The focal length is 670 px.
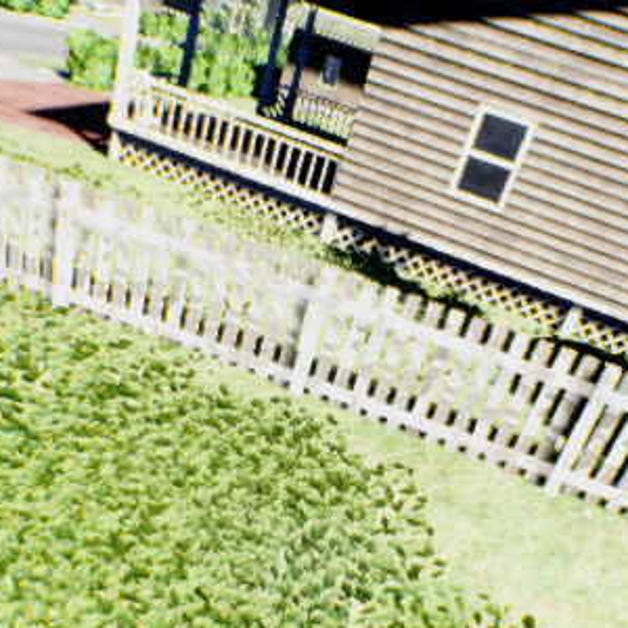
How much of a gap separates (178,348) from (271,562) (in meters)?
2.85

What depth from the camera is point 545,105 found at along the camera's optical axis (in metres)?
11.9

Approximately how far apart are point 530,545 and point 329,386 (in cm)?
218

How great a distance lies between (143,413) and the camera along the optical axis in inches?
198

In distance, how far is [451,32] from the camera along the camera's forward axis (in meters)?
12.1

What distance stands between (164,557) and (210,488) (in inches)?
27.6

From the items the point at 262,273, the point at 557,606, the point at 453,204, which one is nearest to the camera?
the point at 557,606

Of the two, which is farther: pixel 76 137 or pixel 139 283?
pixel 76 137

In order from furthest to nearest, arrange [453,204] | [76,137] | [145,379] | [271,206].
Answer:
[76,137], [271,206], [453,204], [145,379]

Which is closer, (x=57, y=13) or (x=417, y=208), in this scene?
(x=417, y=208)

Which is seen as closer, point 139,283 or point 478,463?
point 478,463

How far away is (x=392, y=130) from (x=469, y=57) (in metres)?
1.75

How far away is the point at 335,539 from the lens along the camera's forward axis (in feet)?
14.0

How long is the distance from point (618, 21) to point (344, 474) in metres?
9.69

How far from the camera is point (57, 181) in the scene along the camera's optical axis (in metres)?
6.25

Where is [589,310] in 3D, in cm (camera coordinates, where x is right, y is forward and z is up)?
(514, 1257, -1)

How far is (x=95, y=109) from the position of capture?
856 inches

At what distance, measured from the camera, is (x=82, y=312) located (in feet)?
21.6

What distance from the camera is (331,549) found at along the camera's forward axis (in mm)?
4199

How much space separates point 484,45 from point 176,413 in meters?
9.49

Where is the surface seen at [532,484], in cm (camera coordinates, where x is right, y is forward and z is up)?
(194, 576, -153)

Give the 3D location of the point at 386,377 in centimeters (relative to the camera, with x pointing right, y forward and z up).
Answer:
(64, 590, -59)

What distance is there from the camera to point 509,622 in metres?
4.03
